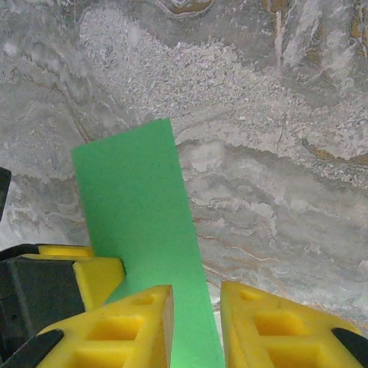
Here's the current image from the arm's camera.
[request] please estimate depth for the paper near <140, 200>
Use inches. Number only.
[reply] 8.2
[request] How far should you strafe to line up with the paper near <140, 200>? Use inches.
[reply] left by 1.5
